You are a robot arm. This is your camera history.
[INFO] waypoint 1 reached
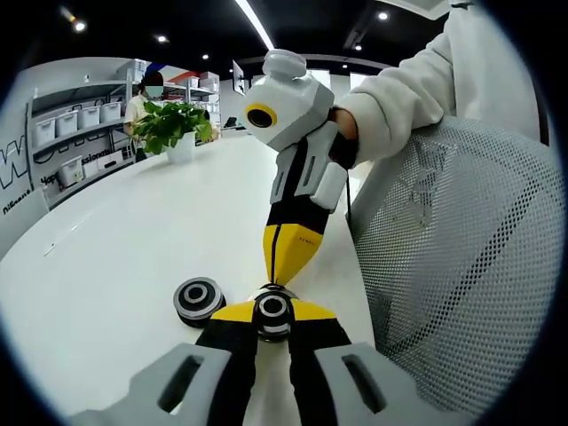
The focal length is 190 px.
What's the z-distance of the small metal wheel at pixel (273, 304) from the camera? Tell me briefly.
It's roughly 12.9 centimetres from the lens.
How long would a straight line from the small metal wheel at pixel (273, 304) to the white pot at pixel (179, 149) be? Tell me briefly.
My estimate is 78.8 centimetres.
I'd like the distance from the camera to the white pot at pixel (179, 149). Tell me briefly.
68.7 centimetres or so.
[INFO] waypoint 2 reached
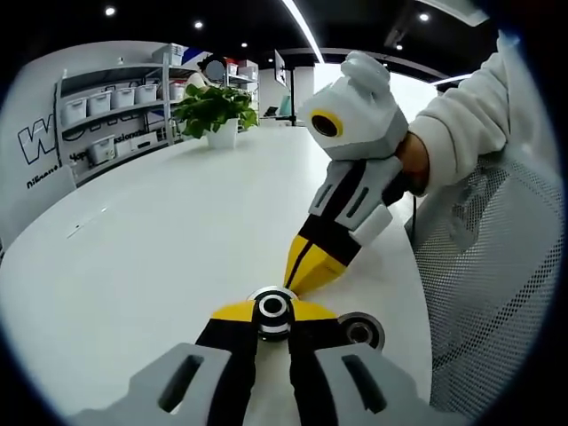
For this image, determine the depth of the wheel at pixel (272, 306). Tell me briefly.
Depth: 12.6 centimetres.
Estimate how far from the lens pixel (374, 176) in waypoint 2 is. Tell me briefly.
12.6 centimetres from the camera.
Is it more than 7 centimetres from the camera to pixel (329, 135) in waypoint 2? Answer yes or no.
Yes
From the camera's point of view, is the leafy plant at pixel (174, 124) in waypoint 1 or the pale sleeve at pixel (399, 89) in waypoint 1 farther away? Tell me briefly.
The farther one is the leafy plant.
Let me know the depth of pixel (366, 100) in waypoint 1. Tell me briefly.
Roughly 16.1 centimetres from the viewpoint.
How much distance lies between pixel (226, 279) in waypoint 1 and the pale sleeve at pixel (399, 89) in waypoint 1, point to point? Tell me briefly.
That's roughly 29.0 centimetres.
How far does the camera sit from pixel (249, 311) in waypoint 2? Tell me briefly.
Roughly 9.7 centimetres from the viewpoint.
